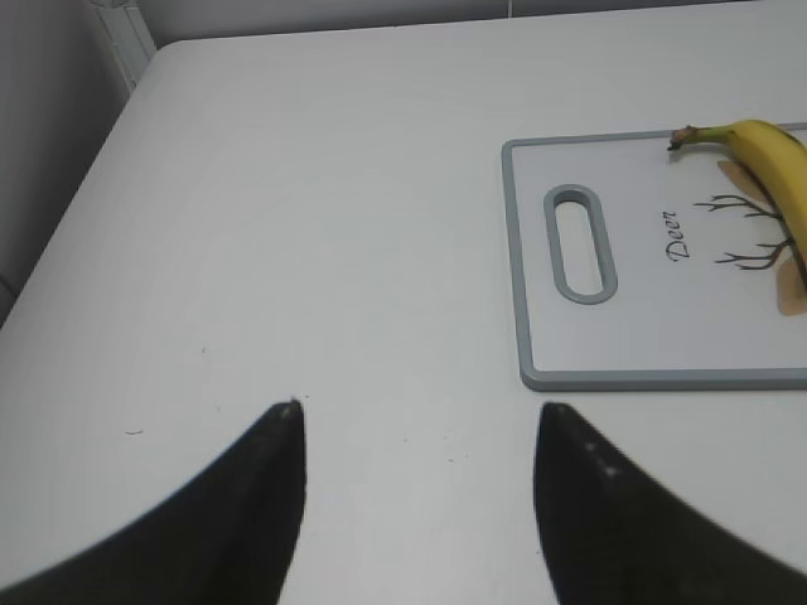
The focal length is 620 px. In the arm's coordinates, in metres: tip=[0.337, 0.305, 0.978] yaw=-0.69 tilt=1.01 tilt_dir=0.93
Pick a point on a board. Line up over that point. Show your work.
Board: pixel (631, 371)
Going straight down, the gripper lands: below the picture
Gap right in the picture ≈ 0.115 m
Gap up in the picture ≈ 0.136 m
Picture right, in the arm's axes = (cos(yaw), sin(yaw)) = (cos(-0.69), sin(-0.69)) = (0.771, -0.637)
Picture up, in the arm's axes = (-sin(yaw), cos(yaw)) = (0.637, 0.771)
Move = gap right · picture right + gap up · picture up = 0.115 · (0.771, -0.637) + 0.136 · (0.637, 0.771) = (0.175, 0.032) m
New position = tip + move = (0.337, 0.305) + (0.175, 0.032) = (0.512, 0.337) m
Distance to move = √(0.175² + 0.032²) = 0.178 m
Lined up already (within 0.02 m)? 0.178 ≥ 0.02, so no
